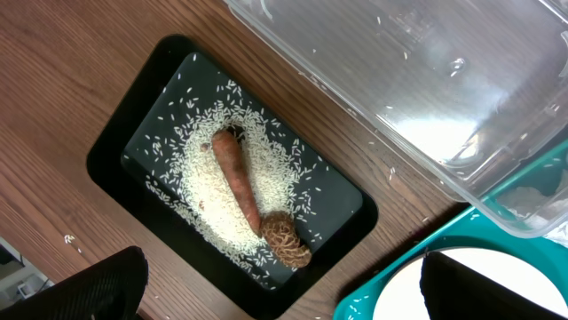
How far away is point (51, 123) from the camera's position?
348 mm

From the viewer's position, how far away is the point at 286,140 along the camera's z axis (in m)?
0.308

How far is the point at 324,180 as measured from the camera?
0.311 m

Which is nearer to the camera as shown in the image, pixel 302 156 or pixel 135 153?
pixel 302 156

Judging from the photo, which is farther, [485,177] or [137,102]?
[137,102]

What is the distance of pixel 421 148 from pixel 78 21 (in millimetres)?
394

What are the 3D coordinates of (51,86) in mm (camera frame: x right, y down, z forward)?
(-277, -88, 338)

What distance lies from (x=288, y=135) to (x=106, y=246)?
0.283 metres

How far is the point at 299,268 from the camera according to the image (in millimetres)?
334

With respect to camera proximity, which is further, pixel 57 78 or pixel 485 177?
pixel 57 78

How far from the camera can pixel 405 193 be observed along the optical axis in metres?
0.303

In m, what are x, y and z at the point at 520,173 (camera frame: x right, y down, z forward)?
(0.229, 0.012, 0.277)

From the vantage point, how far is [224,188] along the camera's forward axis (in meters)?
0.326

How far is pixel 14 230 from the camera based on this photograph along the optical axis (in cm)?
39.3

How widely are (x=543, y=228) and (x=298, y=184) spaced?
7.96 inches

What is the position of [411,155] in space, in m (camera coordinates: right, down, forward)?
(0.128, -0.006, 0.292)

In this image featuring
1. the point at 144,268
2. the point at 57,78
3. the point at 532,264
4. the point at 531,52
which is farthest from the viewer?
the point at 57,78

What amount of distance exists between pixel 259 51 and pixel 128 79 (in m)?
0.154

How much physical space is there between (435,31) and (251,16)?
176 millimetres

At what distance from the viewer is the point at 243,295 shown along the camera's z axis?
0.339m

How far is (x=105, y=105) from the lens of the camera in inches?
13.09

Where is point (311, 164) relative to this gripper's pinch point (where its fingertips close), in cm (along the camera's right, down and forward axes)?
(2.9, -3.0, 21.5)

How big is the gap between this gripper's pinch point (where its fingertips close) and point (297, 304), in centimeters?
29.0

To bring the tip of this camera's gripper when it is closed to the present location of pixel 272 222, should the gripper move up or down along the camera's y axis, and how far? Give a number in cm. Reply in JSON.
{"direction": "down", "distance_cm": 3.2}

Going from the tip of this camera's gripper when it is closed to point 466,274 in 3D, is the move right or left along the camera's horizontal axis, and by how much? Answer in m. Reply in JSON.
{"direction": "right", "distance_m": 0.049}

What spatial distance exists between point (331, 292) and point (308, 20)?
0.298 metres

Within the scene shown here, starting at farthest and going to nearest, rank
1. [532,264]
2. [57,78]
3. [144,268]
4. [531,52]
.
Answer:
[57,78]
[532,264]
[531,52]
[144,268]
